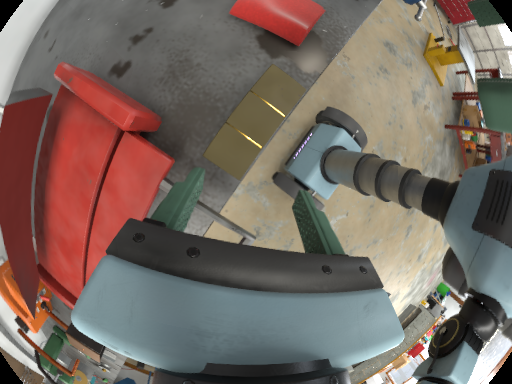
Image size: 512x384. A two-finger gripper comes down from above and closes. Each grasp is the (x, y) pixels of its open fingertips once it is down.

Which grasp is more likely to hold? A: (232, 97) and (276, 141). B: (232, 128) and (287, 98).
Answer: A

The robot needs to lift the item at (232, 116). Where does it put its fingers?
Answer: [[230, 101], [279, 137]]

